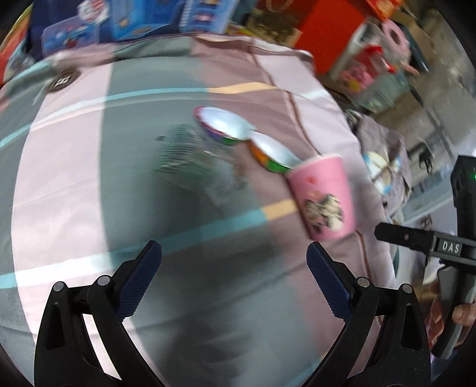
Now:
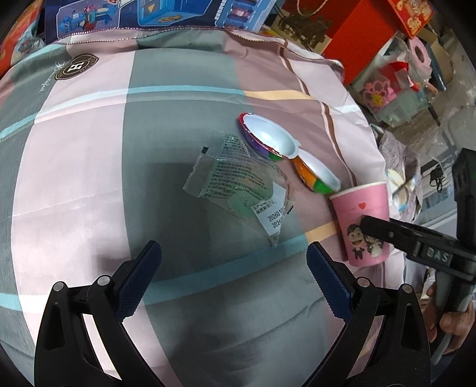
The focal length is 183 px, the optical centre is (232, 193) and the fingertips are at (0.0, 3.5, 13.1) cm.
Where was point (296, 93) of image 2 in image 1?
[259, 85]
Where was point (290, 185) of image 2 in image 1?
[245, 165]
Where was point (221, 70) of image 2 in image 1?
[188, 71]
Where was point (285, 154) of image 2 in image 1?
[237, 137]
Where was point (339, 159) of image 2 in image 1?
[305, 141]
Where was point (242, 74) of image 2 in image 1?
[207, 73]
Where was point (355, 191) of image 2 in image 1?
[307, 166]
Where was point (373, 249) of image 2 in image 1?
[331, 222]
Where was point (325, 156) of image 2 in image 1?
[289, 140]
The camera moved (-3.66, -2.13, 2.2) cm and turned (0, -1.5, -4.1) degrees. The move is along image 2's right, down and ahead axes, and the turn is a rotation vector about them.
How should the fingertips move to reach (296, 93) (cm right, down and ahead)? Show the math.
Match in image 1: (259, 85)
Lens distortion: too large to triangulate
Depth by eye ≈ 24.6 cm
Right of the camera ≈ 10.1 cm
Down from the camera ≈ -15.8 cm
From the fingertips = (right, down, depth) - fingertips = (10.1, -15.8, 24.6) - (0.0, 3.5, 13.1) = (10.1, -19.3, 11.5) cm
Between the fingers? no
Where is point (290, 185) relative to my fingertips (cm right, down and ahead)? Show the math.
Match in image 1: (245, 165)
Lens distortion: small
Corrected for the turn = (245, 165) rotated by (0, 1.5, 4.1) degrees = (252, 166)
Shift in x = 252 - 290 = -38 px
Pixels from centre = 252 - 232 = 20 px
Depth = (focal length · move right - pixels from centre · move ahead) / shift = (183 · (-3.66) - 20 · 2.2) / (-38) = (-669.78 - 44) / (-38) = -713.78 / (-38) = 18.8 cm
Right of the camera ≈ 6.1 cm
Down from the camera ≈ -0.9 cm
From the fingertips = (right, down, depth) - fingertips = (6.1, -0.9, 18.8) - (0.0, 3.5, 13.1) = (6.1, -4.4, 5.7) cm
Between the fingers? no
